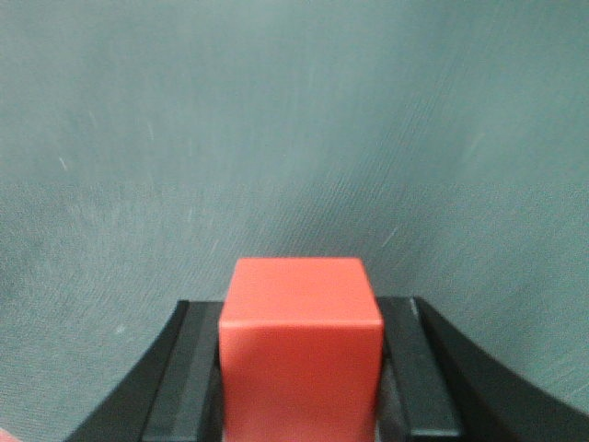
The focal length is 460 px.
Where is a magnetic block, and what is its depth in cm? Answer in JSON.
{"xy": [301, 326], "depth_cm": 8.8}
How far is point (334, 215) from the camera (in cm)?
25.5
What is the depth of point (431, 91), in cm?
27.6
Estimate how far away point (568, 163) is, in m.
0.245
